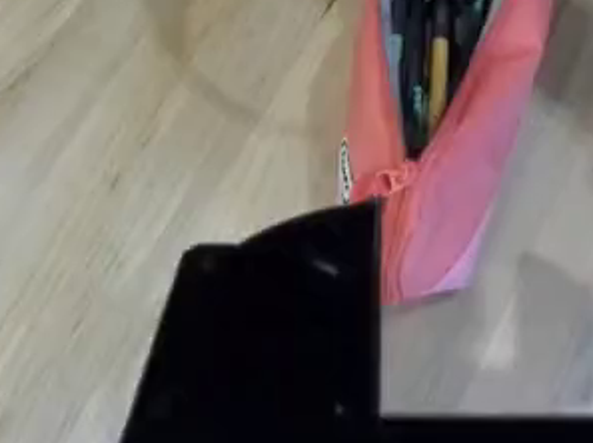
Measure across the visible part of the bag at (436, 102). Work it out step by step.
Physical span ≈ 8.8 cm
Edge pixels: (352, 86), (519, 118)
Apparent span = √((519 − 352)² + (118 − 86)²) = 170 px
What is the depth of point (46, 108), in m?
0.438
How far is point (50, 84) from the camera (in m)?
0.442
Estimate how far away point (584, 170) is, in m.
0.448
